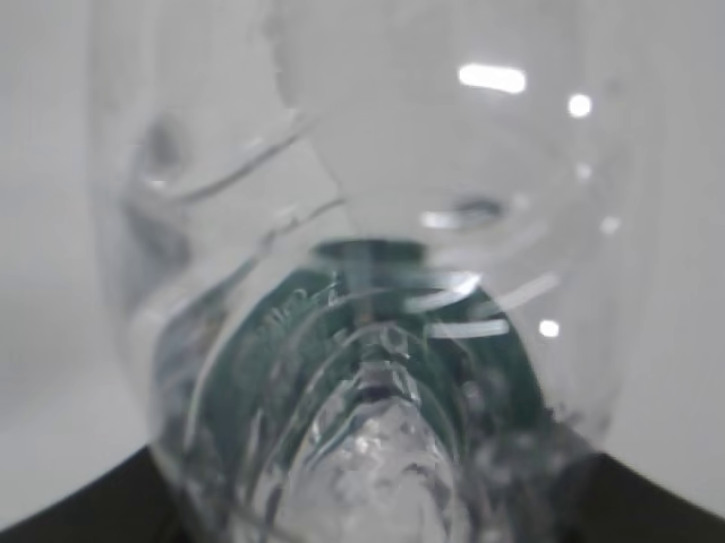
Query: As seen in the photo, which lies farther from the camera: the surface at <9, 217> or the surface at <675, 31>?
1: the surface at <9, 217>
2: the surface at <675, 31>
Result: 2
Query: Please report the distance between the lens and the surface at <199, 114>.
1: 9.6 in
2: 19.0 in
3: 13.5 in
4: 26.7 in
Result: 3
Query: How far into the scene is the surface at <204, 170>, counting from the camera?
1: 40.7 in
2: 23.4 in
3: 13.5 in
Result: 3
Query: What's the depth of the surface at <43, 266> in this frame?
1: 54.2 in
2: 11.9 in
3: 25.4 in
Result: 2
Query: In the actual world, the surface at <199, 114> is how far from the surface at <675, 31>?
1: 6.0 in
2: 11.5 in
3: 3.2 in
Result: 2
Query: What's the depth of the surface at <50, 93> in this frame?
1: 7.3 in
2: 12.2 in
Result: 2
Query: Determine the distance from the surface at <43, 266> to the surface at <50, 93>.
1: 6.2 in
2: 3.8 in
Result: 2
